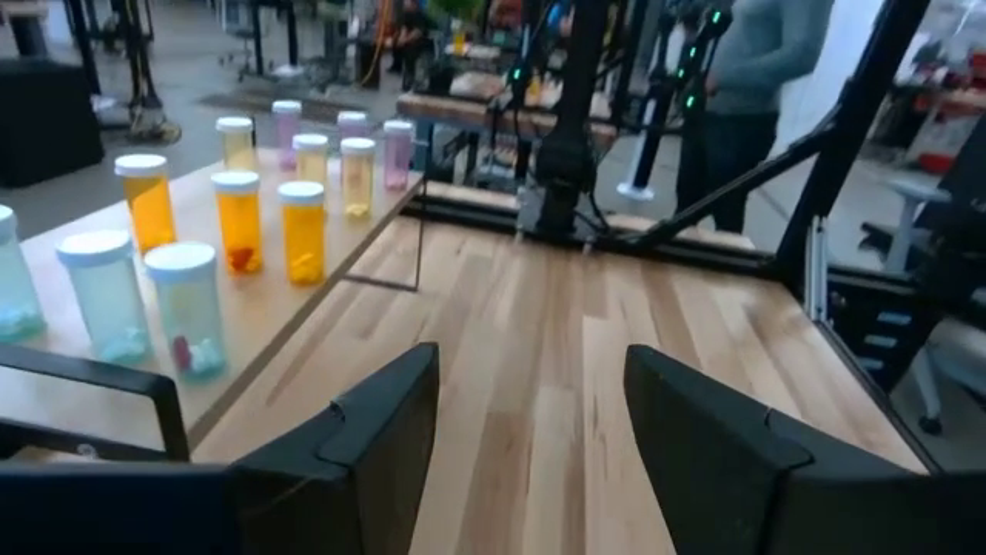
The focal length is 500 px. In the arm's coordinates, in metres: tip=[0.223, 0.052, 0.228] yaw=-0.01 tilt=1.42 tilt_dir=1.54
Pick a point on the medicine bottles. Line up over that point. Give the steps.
Medicine bottles: pixel (233, 221)
Where the gripper would land: below the image
Error right in the image ≈ -0.161 m
Error up in the image ≈ 0.187 m
Image right, in the arm's axes = (cos(yaw), sin(yaw)) = (cos(-0.01), sin(-0.01)) = (1.000, -0.010)
Image up, in the arm's axes = (-sin(yaw), cos(yaw)) = (0.010, 1.000)
Move = error right · image right + error up · image up = -0.161 · (1.000, -0.010) + 0.187 · (0.010, 1.000) = (-0.159, 0.189) m
Goal = tip + move = (0.223, 0.052) + (-0.159, 0.189) = (0.064, 0.241) m
Distance to move = √((-0.159)² + 0.189²) = 0.247 m
Lined up to begin with (within 0.02 m)? 0.247 ≥ 0.02, so no
